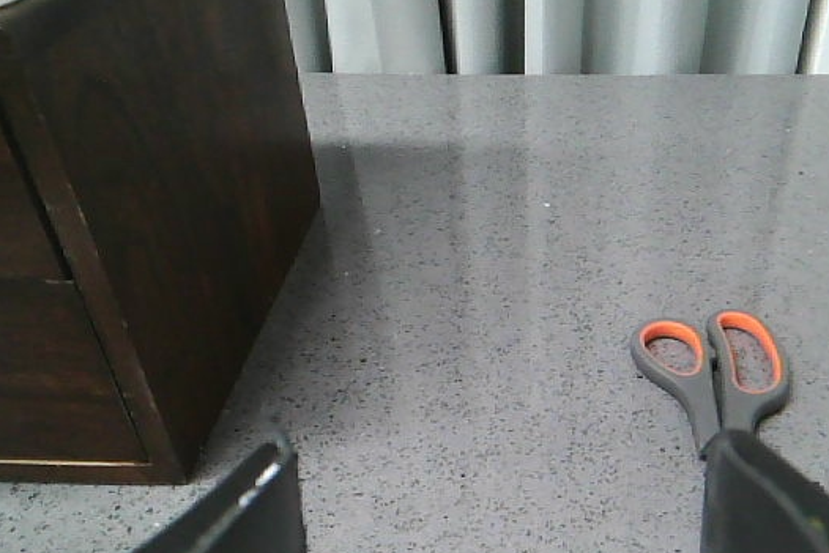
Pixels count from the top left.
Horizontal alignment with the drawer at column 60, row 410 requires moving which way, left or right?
left
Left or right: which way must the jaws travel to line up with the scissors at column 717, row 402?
right
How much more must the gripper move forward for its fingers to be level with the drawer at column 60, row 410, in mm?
183 mm
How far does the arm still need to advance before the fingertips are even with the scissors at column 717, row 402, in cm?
23.1 cm
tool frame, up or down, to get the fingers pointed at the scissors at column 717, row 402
down
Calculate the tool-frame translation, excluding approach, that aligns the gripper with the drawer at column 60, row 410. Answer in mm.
left by 180 mm, down by 91 mm
